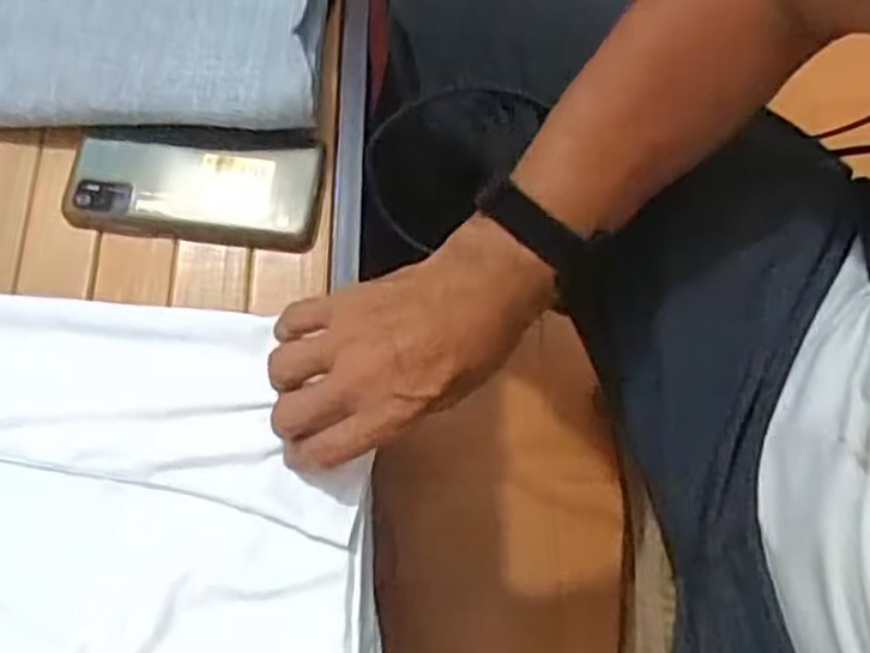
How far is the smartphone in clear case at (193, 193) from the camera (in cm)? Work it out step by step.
Edge pixels: (70, 173), (319, 198)
Real span ≈ 16.2 cm
Apparent span = √((319 − 70)² + (198 − 173)²) = 250 px
Focal length ≈ 870 px
Distance from the camera = focal length × real span / apparent span = 870 × 16.2 / 250 = 56.4 cm
